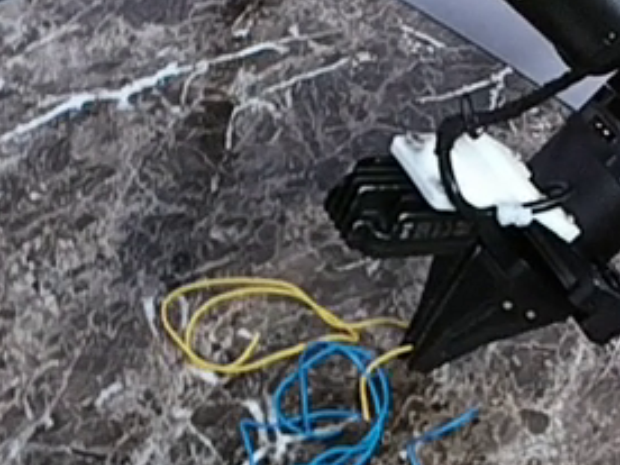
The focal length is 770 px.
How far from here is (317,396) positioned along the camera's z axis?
35.9cm

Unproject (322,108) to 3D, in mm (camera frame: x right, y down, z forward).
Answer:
(8, -82, 510)

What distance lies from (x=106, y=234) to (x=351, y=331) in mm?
138

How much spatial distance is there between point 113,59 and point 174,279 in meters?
0.192

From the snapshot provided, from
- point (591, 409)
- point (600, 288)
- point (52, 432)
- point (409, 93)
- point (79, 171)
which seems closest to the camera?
point (600, 288)

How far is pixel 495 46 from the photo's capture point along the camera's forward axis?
0.695m

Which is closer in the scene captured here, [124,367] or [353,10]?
[124,367]

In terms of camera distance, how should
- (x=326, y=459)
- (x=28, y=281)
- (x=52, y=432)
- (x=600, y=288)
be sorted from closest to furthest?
(x=600, y=288)
(x=52, y=432)
(x=326, y=459)
(x=28, y=281)

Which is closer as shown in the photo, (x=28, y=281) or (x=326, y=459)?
(x=326, y=459)

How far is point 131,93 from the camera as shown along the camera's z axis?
48.0 cm

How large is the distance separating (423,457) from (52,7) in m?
0.405

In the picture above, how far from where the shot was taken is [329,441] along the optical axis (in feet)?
1.127

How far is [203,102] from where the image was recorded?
48.9cm

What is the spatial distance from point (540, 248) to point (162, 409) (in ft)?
0.585

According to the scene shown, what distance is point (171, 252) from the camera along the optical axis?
0.399 metres

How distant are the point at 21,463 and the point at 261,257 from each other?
0.550ft

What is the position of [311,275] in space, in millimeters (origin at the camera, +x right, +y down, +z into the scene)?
(1, 23, 410)

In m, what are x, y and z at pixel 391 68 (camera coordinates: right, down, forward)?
(0.060, -0.123, 0.565)

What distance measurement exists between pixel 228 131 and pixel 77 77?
107 millimetres

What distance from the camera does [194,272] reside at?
394mm

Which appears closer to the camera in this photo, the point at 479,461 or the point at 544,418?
the point at 479,461

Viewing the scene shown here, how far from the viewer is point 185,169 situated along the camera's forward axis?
1.451ft

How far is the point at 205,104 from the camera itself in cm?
48.8
